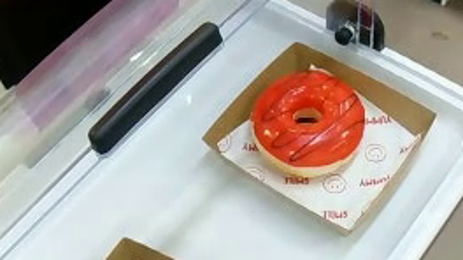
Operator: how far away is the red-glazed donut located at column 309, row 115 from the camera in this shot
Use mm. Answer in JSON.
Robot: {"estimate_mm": 511}
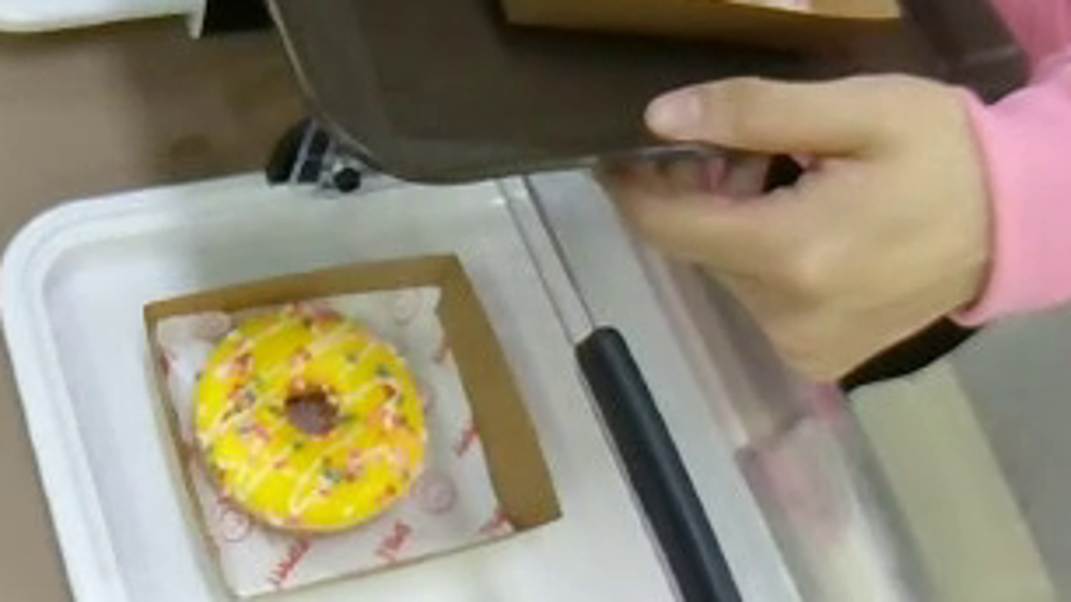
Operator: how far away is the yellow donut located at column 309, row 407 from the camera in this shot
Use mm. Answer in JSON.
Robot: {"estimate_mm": 500}
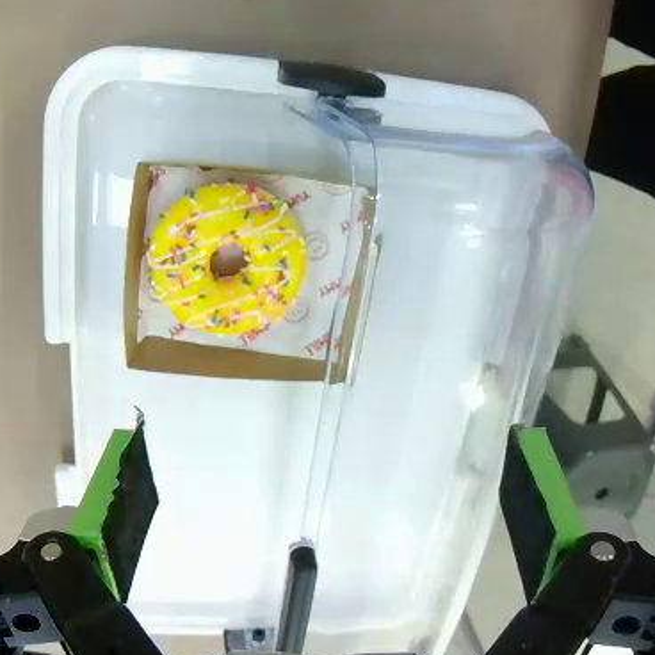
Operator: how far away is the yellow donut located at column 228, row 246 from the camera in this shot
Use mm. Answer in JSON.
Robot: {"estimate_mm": 368}
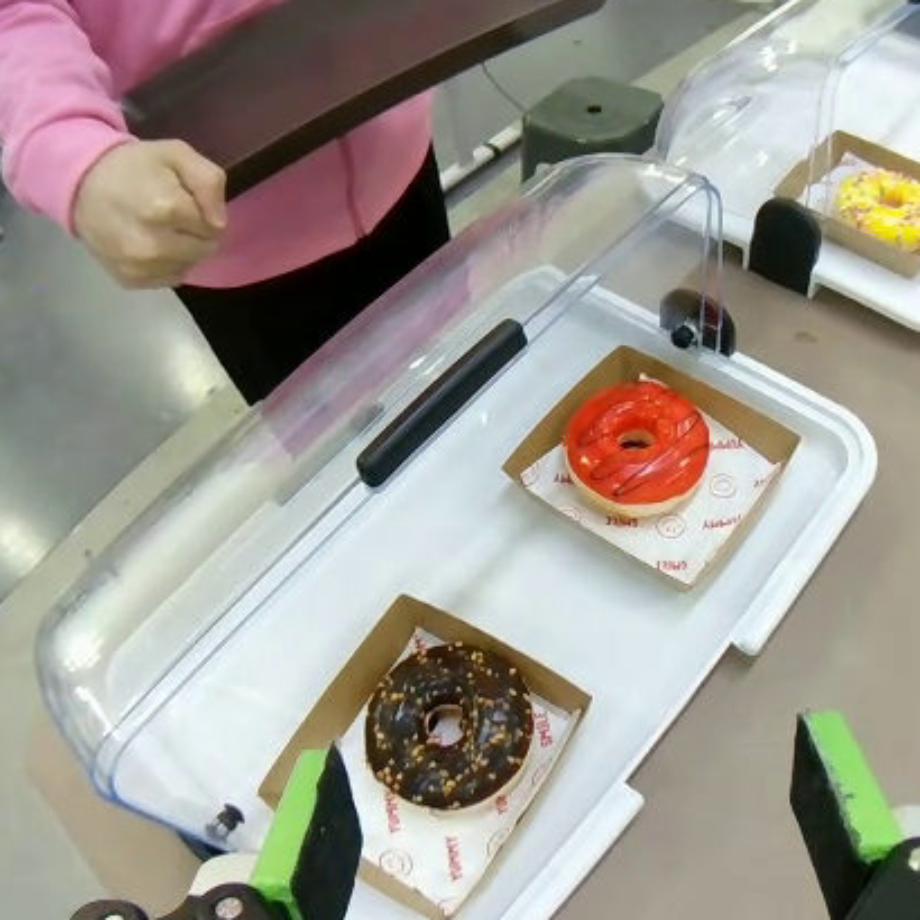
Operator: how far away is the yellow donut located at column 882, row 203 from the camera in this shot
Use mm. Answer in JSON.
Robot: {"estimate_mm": 612}
